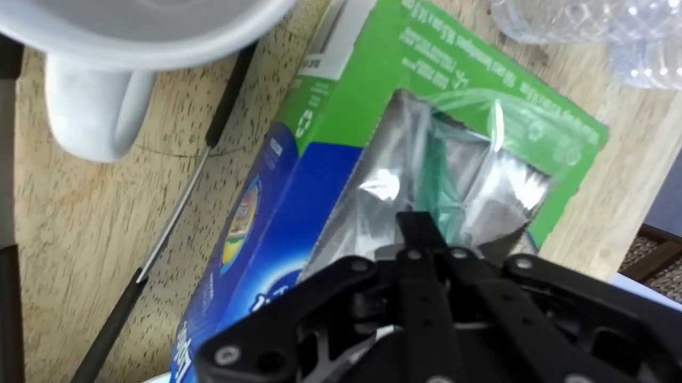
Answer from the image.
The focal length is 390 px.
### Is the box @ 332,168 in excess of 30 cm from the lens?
No.

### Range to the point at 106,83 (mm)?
104

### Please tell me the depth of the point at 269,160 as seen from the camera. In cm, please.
17.2

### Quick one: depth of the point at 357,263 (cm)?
12.0

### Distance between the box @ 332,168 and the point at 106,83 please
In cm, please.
7.3

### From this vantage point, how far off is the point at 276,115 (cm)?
19.8

